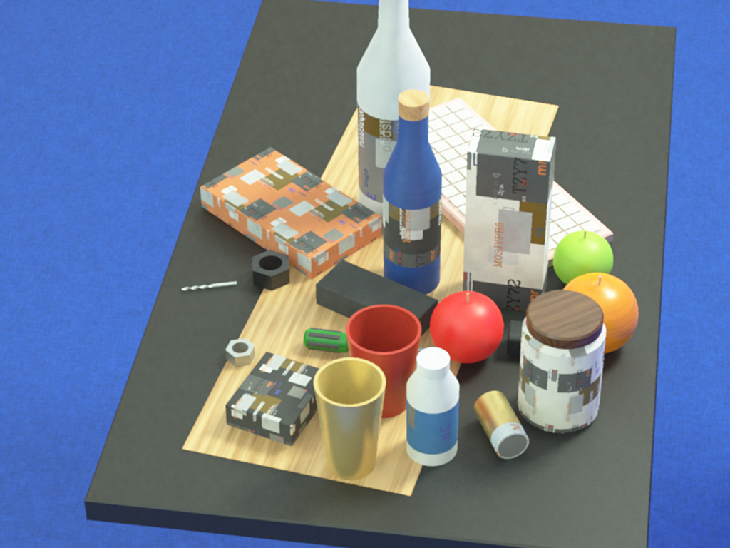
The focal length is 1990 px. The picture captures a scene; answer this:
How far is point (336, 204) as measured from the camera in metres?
2.15

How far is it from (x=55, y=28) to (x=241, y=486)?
2.24 meters

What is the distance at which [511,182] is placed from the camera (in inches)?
76.92

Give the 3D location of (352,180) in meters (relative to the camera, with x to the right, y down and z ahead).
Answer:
(-0.014, -0.105, 2.232)

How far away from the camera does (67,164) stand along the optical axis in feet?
11.79

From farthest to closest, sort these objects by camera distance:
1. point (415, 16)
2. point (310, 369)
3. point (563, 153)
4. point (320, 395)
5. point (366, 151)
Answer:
point (415, 16), point (563, 153), point (366, 151), point (310, 369), point (320, 395)

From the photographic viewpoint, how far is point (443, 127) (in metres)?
2.28

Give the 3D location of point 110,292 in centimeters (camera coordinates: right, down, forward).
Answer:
(-42.6, 3.0, 331.8)

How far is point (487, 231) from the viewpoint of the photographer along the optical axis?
1999mm

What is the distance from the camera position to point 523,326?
1880 mm

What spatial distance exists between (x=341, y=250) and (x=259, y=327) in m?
0.14

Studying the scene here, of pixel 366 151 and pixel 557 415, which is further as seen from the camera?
pixel 366 151

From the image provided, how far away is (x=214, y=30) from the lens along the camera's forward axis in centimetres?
393.3

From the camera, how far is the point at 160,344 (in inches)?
79.60

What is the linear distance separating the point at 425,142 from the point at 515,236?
0.433ft

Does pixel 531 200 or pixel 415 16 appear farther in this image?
pixel 415 16

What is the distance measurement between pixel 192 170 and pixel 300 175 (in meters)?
1.41
